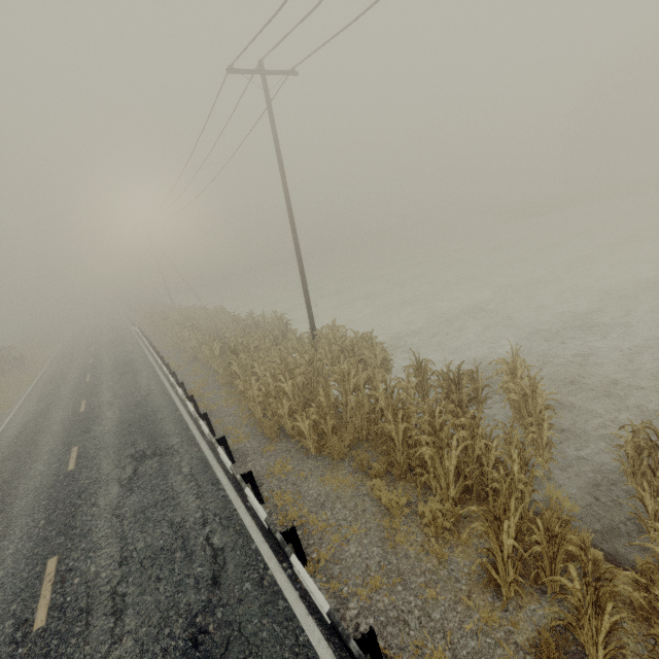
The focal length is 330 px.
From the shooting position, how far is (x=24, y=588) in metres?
6.55

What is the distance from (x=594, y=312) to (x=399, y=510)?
12.6m

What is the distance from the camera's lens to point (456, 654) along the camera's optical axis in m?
4.25

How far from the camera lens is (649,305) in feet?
42.6

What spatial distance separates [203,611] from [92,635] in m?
1.85

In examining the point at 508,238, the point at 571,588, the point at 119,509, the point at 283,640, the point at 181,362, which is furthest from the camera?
the point at 508,238

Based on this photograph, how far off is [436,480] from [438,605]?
195cm

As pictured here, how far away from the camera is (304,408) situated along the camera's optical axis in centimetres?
1122

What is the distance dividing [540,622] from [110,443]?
12740 mm

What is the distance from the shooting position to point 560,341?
11844 mm

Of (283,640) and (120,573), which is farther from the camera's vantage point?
(120,573)

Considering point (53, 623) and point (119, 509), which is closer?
point (53, 623)

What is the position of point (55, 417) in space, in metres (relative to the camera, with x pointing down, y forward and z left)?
(4.14, 15.48, 12.89)

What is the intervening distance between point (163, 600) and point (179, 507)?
228cm

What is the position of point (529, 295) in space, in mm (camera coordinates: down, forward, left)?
(-1855, 17719, -10770)

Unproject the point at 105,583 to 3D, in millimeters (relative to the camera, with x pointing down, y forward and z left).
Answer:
(4784, 6211, 4221)

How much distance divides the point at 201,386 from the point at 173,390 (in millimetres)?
1299

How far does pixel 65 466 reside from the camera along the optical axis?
10758mm

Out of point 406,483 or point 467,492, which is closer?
point 467,492

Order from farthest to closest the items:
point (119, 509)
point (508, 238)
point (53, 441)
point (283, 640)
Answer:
point (508, 238) > point (53, 441) > point (119, 509) > point (283, 640)

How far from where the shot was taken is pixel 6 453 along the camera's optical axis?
1307cm
